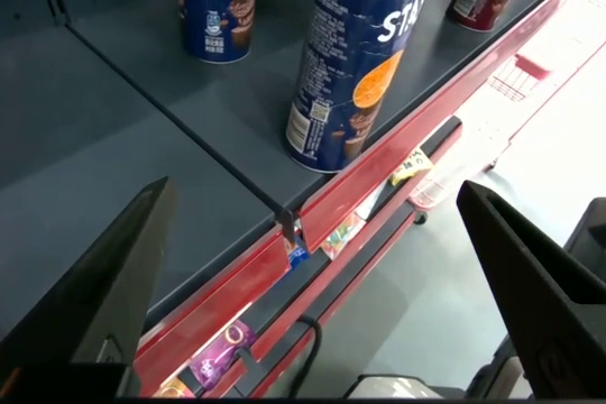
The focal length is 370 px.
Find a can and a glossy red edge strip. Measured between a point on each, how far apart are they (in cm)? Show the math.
Can: pixel (360, 29), depth ≈ 20.9 cm
Glossy red edge strip: pixel (330, 205), depth ≈ 30.0 cm
Gap across the image ≈ 9.9 cm
Depth gap = 30.0 − 20.9 = 9.1 cm
Straight-line distance = √(gap across the image² + depth gap²) = √(9.9² + 9.1²) = 13.4 cm
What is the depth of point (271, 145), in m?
0.305
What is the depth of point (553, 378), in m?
0.085
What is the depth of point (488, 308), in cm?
136.4
